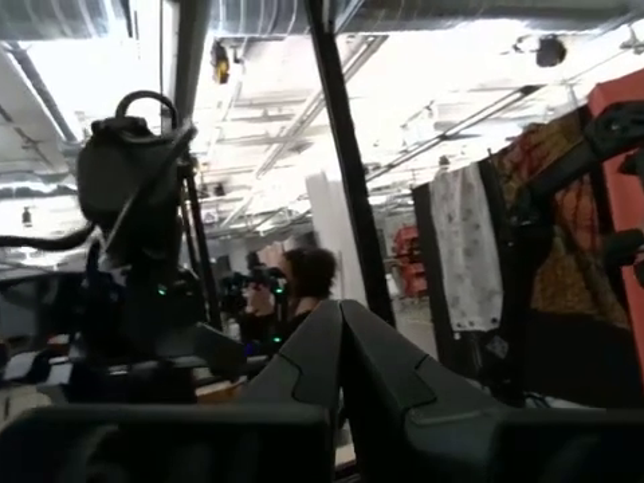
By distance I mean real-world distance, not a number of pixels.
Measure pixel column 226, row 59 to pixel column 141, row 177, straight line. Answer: approx 10.9 ft
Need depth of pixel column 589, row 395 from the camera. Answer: 8.1 ft or so.
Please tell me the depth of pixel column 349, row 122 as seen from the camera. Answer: It's roughly 2.5 ft from the lens.
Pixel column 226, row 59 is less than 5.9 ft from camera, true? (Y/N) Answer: N.
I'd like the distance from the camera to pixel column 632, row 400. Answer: Close to 7.3 ft.
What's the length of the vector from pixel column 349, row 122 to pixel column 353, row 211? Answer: Around 0.5 ft.
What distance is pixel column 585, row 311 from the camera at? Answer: 8.0 ft, roughly.
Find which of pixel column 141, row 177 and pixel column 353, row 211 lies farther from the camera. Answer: pixel column 353, row 211
